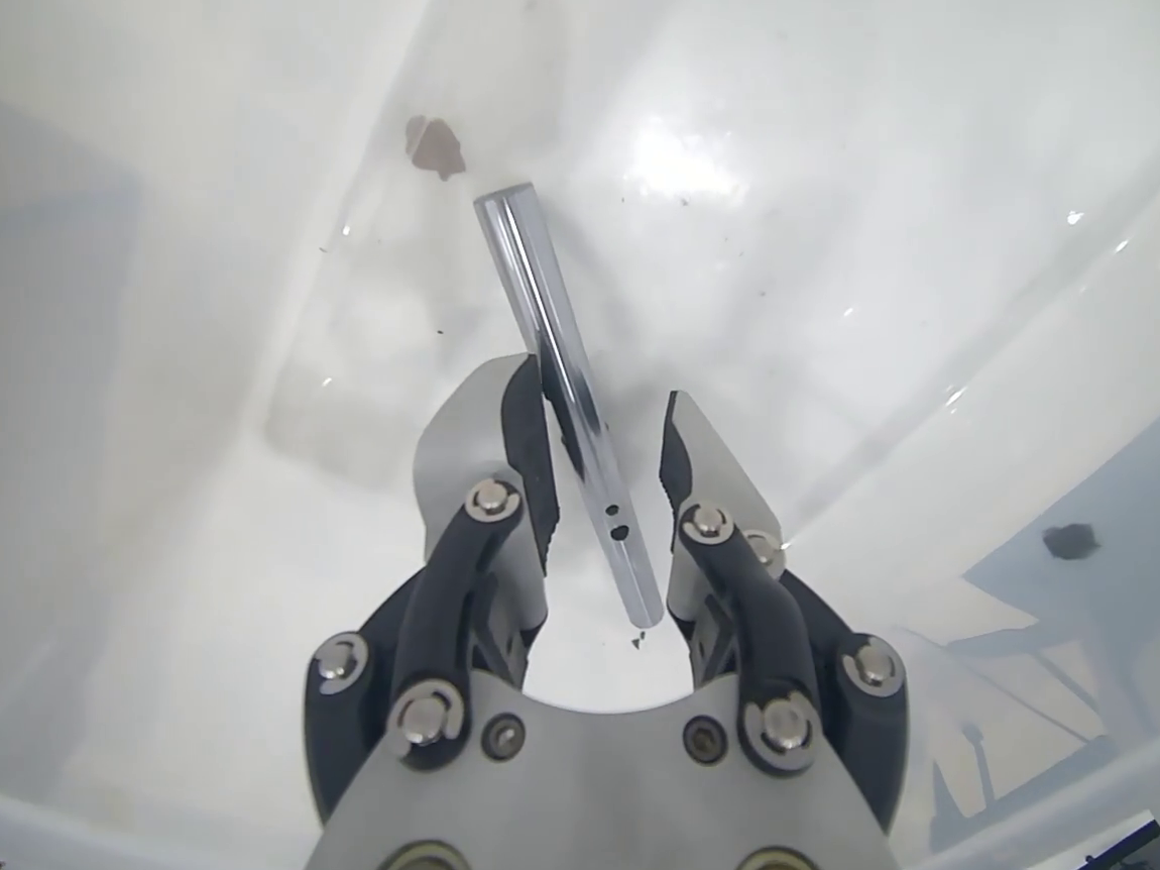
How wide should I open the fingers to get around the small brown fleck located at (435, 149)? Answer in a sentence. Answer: I'd estimate 11 millimetres.
